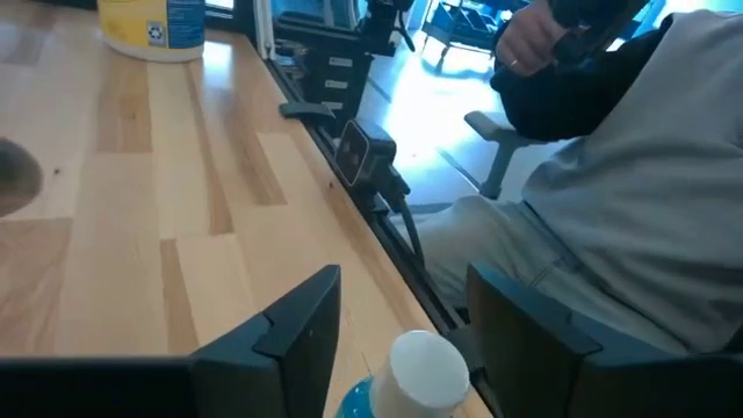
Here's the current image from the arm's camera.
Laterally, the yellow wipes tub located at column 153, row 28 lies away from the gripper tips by 246 mm to the left.
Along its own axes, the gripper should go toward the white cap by 2 mm to the right and 14 mm down.
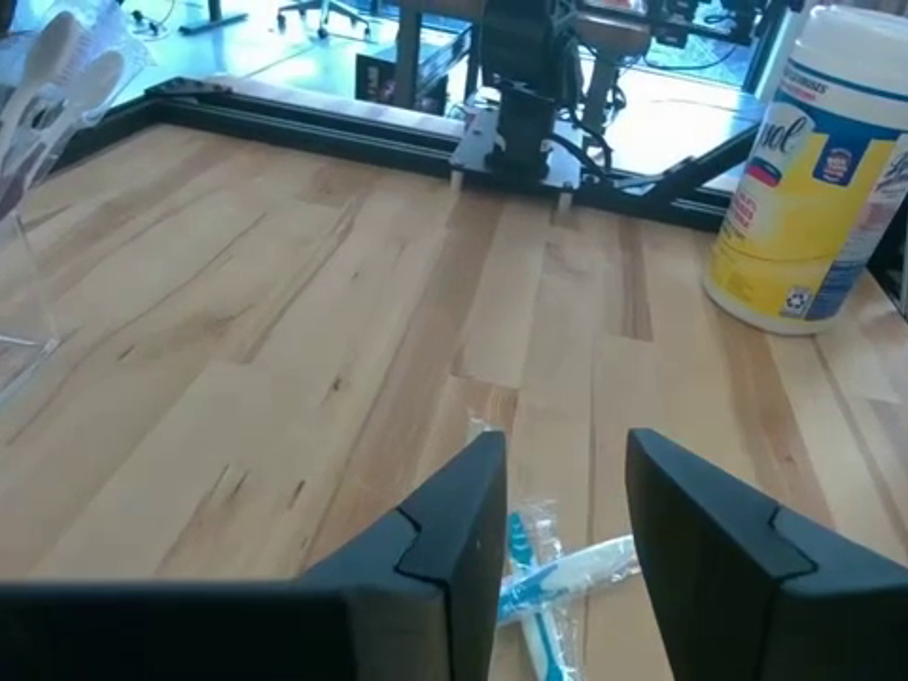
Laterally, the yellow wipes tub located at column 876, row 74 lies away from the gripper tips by 201 mm to the right.
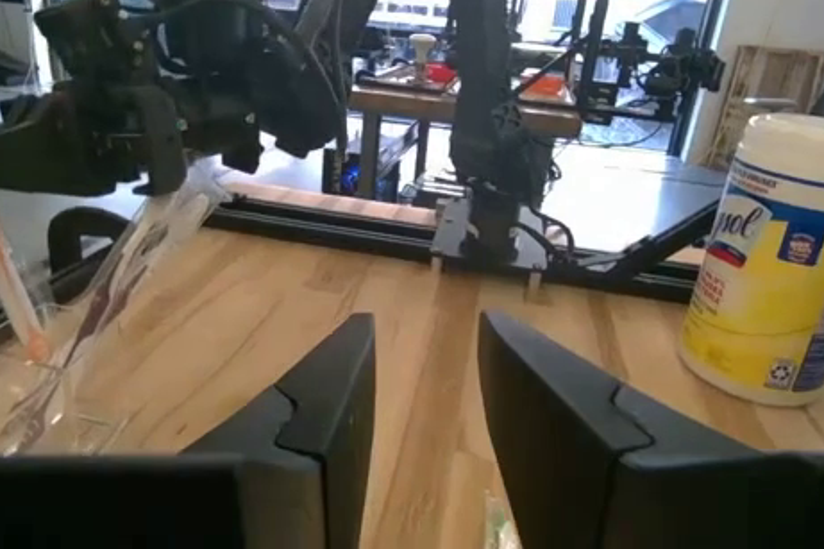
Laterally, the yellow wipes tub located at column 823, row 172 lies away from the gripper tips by 285 mm to the right.
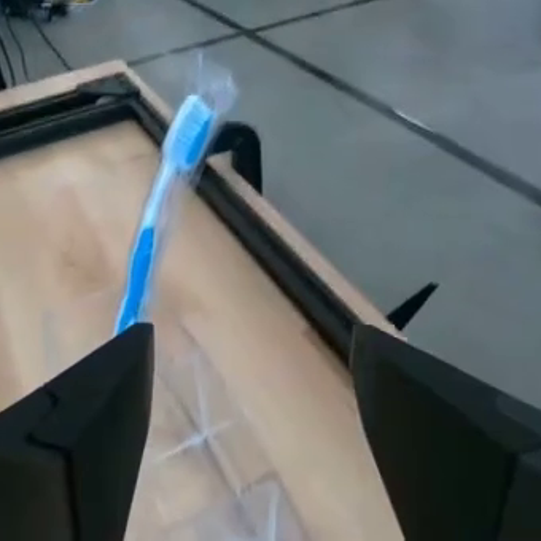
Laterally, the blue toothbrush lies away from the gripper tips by 18 mm to the left.
